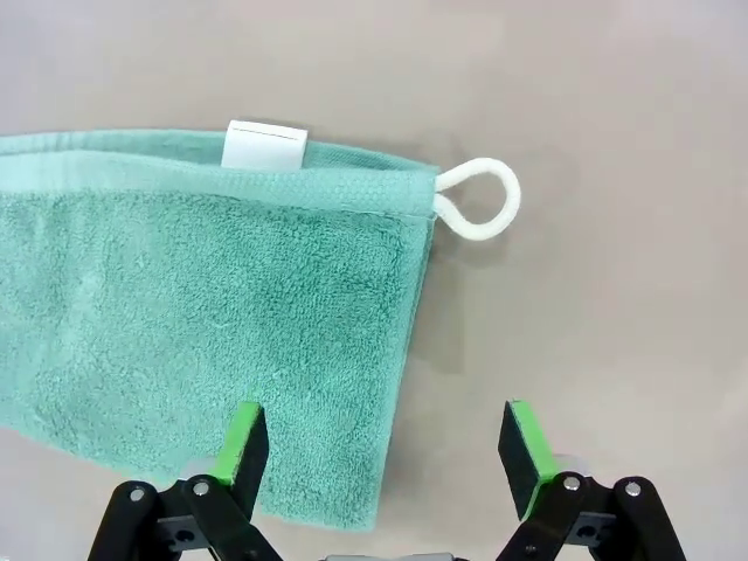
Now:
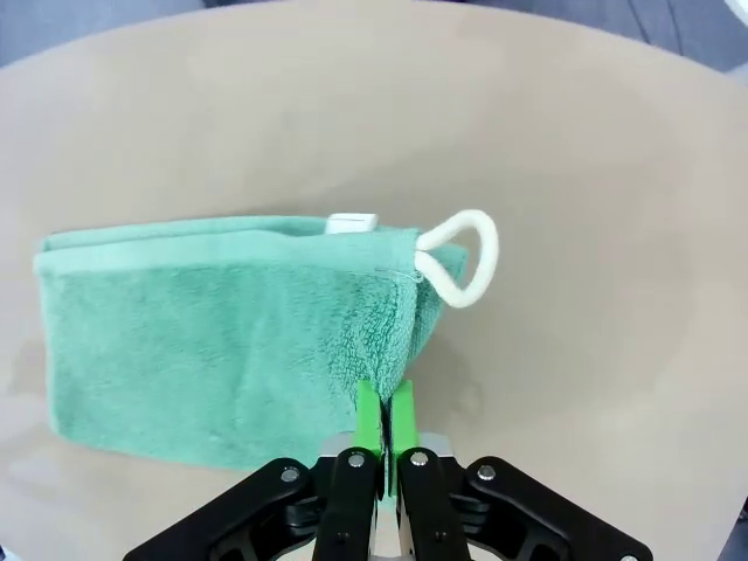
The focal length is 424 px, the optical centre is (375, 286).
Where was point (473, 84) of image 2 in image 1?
out of view
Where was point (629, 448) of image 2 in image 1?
[711, 452]
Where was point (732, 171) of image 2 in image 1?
out of view
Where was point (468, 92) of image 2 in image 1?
out of view
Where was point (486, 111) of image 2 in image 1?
out of view
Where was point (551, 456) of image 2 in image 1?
[628, 461]
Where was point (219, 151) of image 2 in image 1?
out of view
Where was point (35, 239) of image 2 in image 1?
out of view
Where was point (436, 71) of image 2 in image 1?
out of view
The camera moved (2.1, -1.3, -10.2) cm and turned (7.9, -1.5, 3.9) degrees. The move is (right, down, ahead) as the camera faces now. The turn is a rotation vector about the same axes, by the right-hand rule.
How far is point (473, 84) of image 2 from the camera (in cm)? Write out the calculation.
Same point in image 1: out of view, so can't triangulate
Estimated depth ~ 24.3 cm
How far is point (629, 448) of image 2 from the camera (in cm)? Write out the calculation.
Same point in image 1: (711, 452)
Lens distortion: too large to triangulate
Estimated depth ~ 26.7 cm
